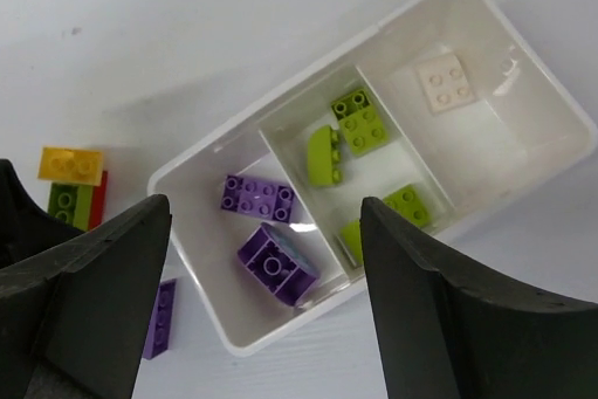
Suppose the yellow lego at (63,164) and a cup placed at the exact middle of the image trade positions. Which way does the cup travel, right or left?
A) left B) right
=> A
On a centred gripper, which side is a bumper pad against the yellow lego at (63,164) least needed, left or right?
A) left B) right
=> B
